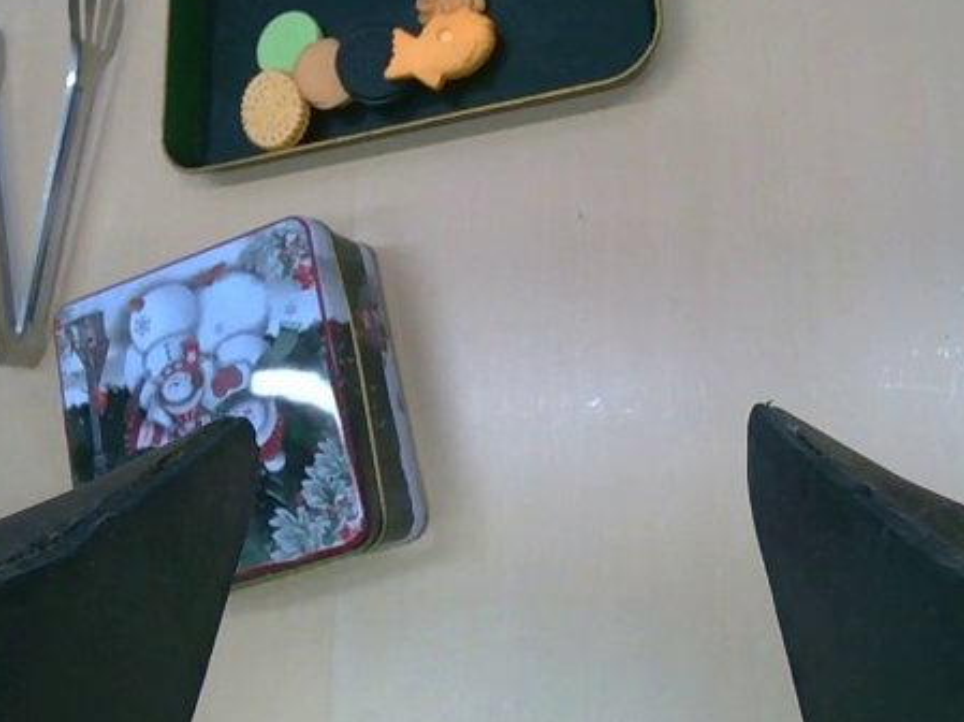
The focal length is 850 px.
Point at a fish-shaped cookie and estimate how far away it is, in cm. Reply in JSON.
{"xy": [454, 44], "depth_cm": 46.5}
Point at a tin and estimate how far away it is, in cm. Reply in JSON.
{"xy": [263, 327], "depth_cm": 41.9}
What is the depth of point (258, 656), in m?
0.460
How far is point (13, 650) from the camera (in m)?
0.080
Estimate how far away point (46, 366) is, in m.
0.553
